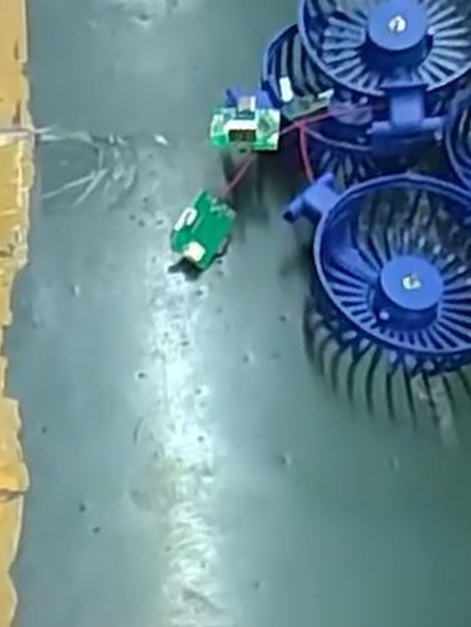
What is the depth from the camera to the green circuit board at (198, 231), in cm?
43.4
